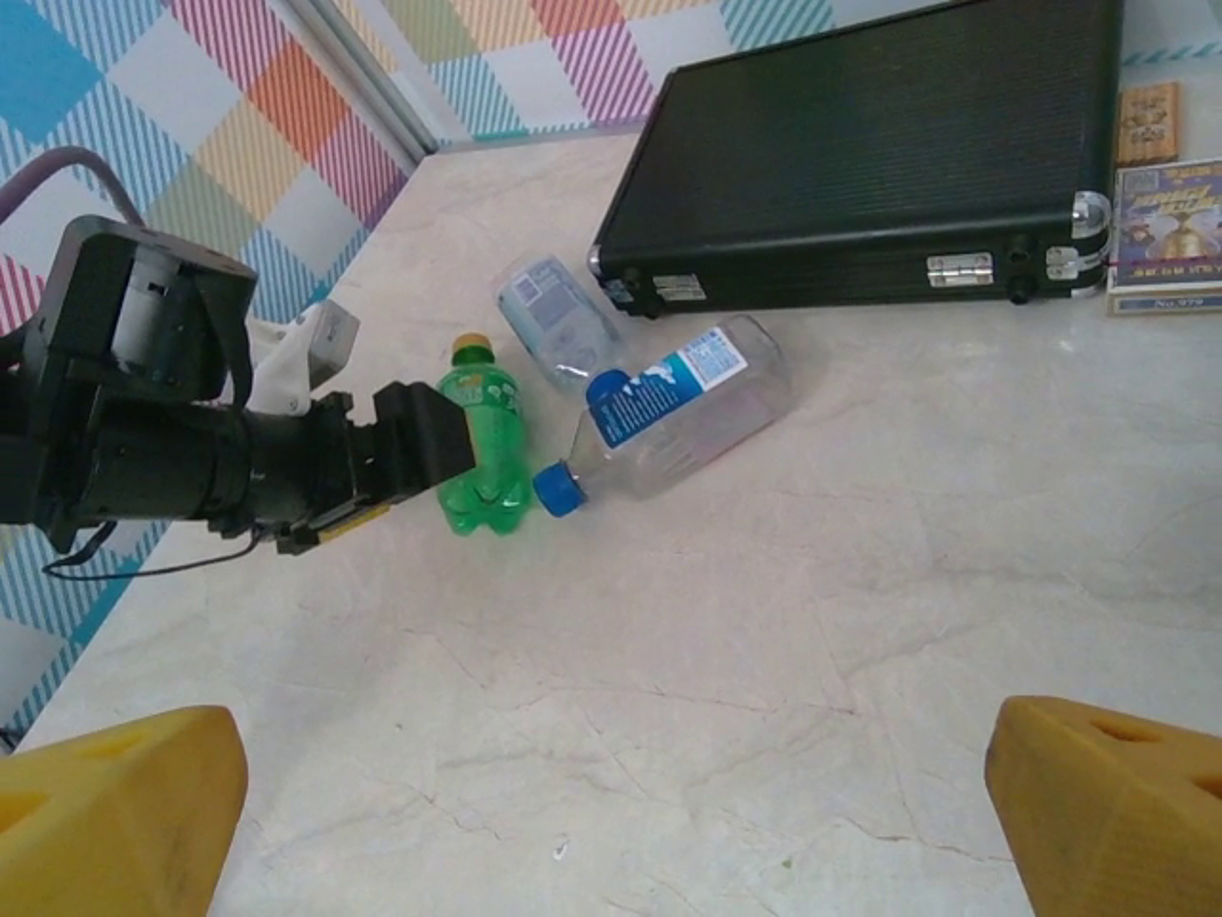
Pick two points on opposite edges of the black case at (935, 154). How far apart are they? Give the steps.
Real size ≈ 29.4 cm
Endpoints: (627, 165), (1114, 148)
Size in the image = √((1114 - 627)² + (165 - 148)²) = 487 px
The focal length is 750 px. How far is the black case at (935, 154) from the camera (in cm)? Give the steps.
Depth = focal length × real size / size in the image = 750 × 29.4 / 487 = 45.3 cm
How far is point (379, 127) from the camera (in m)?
0.856
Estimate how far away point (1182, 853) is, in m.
0.064
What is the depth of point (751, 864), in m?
0.330
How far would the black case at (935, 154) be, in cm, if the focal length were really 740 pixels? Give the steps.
Depth = focal length × real size / size in the image = 740 × 29.4 / 487 = 44.7 cm
